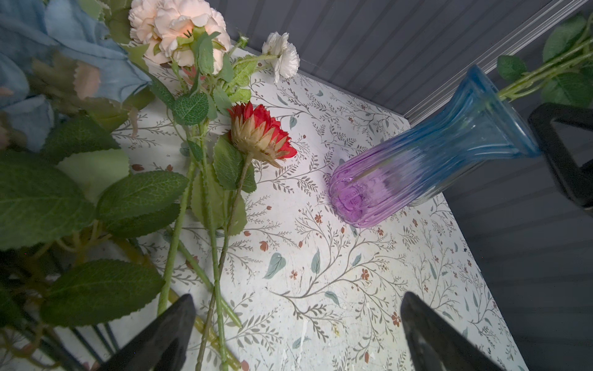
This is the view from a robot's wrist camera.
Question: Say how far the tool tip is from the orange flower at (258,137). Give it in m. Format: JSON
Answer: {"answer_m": 0.181}

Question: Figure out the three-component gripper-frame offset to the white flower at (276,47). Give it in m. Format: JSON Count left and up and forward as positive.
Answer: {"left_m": 0.028, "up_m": 0.126, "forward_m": 0.346}

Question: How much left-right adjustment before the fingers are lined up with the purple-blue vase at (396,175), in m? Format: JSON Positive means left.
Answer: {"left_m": -0.126}

